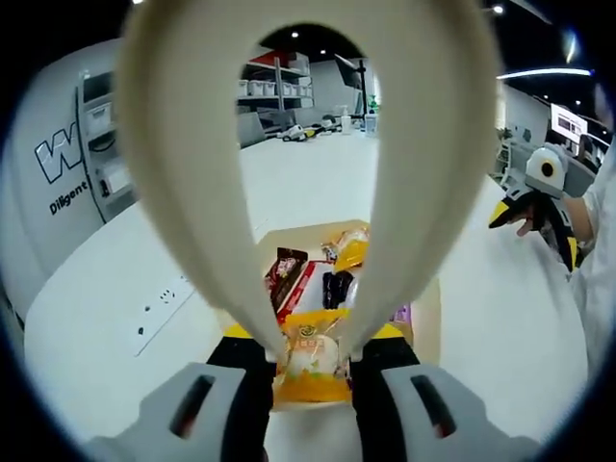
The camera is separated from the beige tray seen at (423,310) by 0.17 metres.
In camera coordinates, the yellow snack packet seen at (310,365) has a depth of 0.09 metres.
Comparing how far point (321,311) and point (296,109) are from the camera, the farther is point (296,109).
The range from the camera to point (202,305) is 0.19 metres.
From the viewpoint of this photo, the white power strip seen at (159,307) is 0.18 metres away.
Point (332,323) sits 0.12 metres from the camera.
